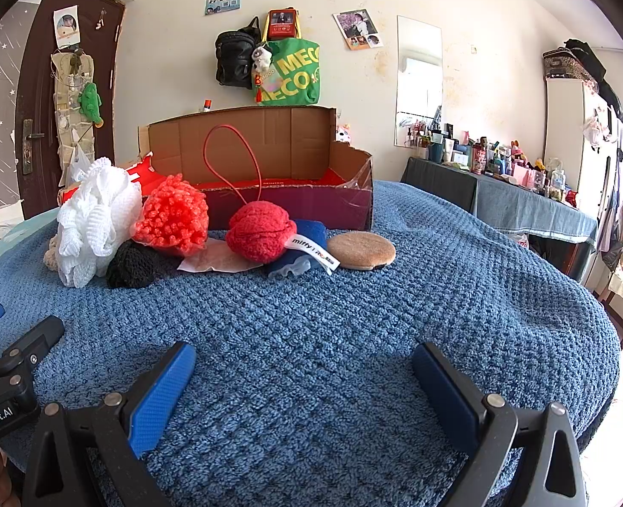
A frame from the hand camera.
Relative to the camera, the surface at (223, 86) sits at a depth of 1171 mm.
Comparing the cardboard box at (261, 162) and the blue blanket at (346, 337), the smaller distance from the camera belongs to the blue blanket.
In this image, the depth of the surface at (123, 233) is roughly 148 mm.
